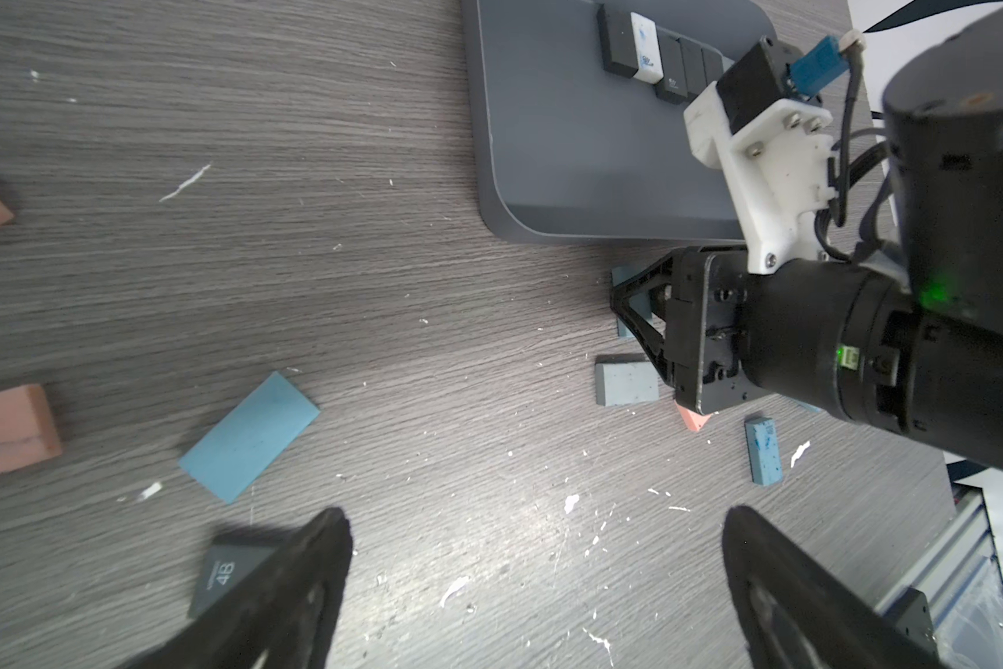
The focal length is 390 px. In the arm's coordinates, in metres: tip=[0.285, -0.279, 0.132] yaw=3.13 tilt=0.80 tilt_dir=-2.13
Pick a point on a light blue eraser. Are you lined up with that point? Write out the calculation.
Light blue eraser: at (257, 430)
Where the gripper would land if lowered straight down: (420, 460)
Offset right in the picture ≈ -0.069 m
Offset up in the picture ≈ 0.017 m
Picture right, in the arm's axes = (cos(yaw), sin(yaw)) = (cos(3.13), sin(3.13)) = (-1.000, 0.012)
Picture up, in the arm's axes = (-sin(yaw), cos(yaw)) = (-0.012, -1.000)
Move = offset right × picture right + offset up × picture up = -0.069 × (-1.000, 0.012) + 0.017 × (-0.012, -1.000) = (0.069, -0.018) m
New position = tip + move = (0.285, -0.279) + (0.069, -0.018) = (0.354, -0.297) m
Distance to move = √(0.069² + (-0.018)²) = 0.071 m
Lined up (within 0.02 m)? 0.071 ≥ 0.02, so no
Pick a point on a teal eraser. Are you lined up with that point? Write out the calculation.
Teal eraser: at (757, 427)
Where the gripper would land if lowered straight down: (420, 460)
Offset right in the picture ≈ 0.259 m
Offset up in the picture ≈ 0.006 m
Picture right, in the arm's axes = (cos(yaw), sin(yaw)) = (cos(3.13), sin(3.13)) = (-1.000, 0.012)
Picture up, in the arm's axes = (-sin(yaw), cos(yaw)) = (-0.012, -1.000)
Move = offset right × picture right + offset up × picture up = 0.259 × (-1.000, 0.012) + 0.006 × (-0.012, -1.000) = (-0.259, -0.003) m
New position = tip + move = (0.285, -0.279) + (-0.259, -0.003) = (0.026, -0.282) m
Distance to move = √((-0.259)² + (-0.003)²) = 0.259 m
Lined up (within 0.02 m)? 0.259 ≥ 0.02, so no
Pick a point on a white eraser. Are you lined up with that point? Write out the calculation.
White eraser: at (645, 32)
Where the gripper would land if lowered straight down: (420, 460)
Offset right in the picture ≈ 0.147 m
Offset up in the picture ≈ 0.282 m
Picture right, in the arm's axes = (cos(yaw), sin(yaw)) = (cos(3.13), sin(3.13)) = (-1.000, 0.012)
Picture up, in the arm's axes = (-sin(yaw), cos(yaw)) = (-0.012, -1.000)
Move = offset right × picture right + offset up × picture up = 0.147 × (-1.000, 0.012) + 0.282 × (-0.012, -1.000) = (-0.150, -0.280) m
New position = tip + move = (0.285, -0.279) + (-0.150, -0.280) = (0.135, -0.559) m
Distance to move = √((-0.150)² + (-0.280)²) = 0.318 m
Lined up (within 0.02 m)? 0.318 ≥ 0.02, so no
